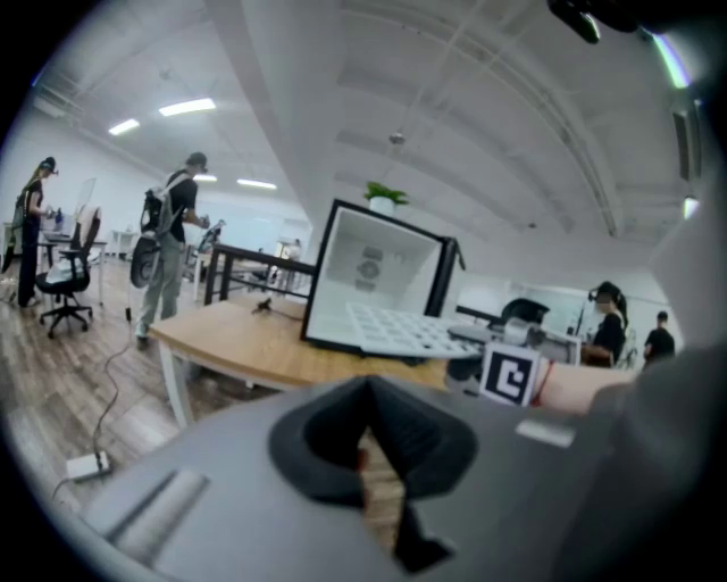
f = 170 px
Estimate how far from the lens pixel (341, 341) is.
Roughly 1.8 feet
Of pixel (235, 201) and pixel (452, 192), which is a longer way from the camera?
Pixel (235, 201)
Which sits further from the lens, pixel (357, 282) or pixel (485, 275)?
Pixel (485, 275)
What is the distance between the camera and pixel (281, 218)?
Roughly 13.6 feet
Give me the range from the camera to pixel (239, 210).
Roughly 12.5 feet
